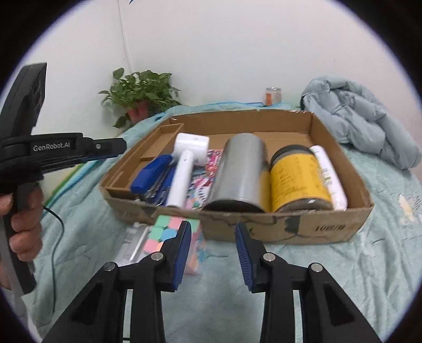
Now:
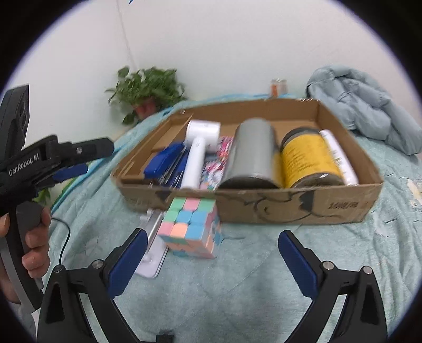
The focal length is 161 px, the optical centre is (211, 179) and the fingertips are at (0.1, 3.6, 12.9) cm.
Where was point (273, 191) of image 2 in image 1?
[258, 214]
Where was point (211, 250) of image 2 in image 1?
[195, 267]
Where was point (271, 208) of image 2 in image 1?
[256, 229]
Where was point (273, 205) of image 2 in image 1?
[258, 227]
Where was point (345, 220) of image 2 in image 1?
[332, 240]
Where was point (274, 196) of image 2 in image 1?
[259, 220]
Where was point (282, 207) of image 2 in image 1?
[267, 229]
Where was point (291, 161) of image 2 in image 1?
[278, 182]
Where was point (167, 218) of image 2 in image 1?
[152, 235]
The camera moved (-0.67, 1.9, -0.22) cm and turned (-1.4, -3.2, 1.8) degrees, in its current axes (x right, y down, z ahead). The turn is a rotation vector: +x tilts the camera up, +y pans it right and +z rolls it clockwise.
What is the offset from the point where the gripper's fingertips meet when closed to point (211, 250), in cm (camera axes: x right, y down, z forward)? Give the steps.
In image 1: (195, 267)
Lens distortion: too large to triangulate
Depth by eye ≈ 17.5 cm
Right of the camera ≈ -0.1 cm
Down from the camera ≈ 8.2 cm
Offset = (right, down, depth) - fingertips = (-0.1, 8.2, 17.5) - (0.1, 3.6, 12.9) = (-0.2, 4.6, 4.6) cm
Is that point where the fingertips would close? no
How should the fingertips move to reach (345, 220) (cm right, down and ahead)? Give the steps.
In image 1: (332, 240)
Lens distortion: too large to triangulate
Depth by eye ≈ 15.3 cm
Right of the camera ≈ 17.8 cm
Down from the camera ≈ 5.4 cm
Offset = (right, down, depth) - fingertips = (17.8, 5.4, 15.3) - (0.1, 3.6, 12.9) = (17.7, 1.8, 2.4) cm
Is that point where the fingertips would close? no
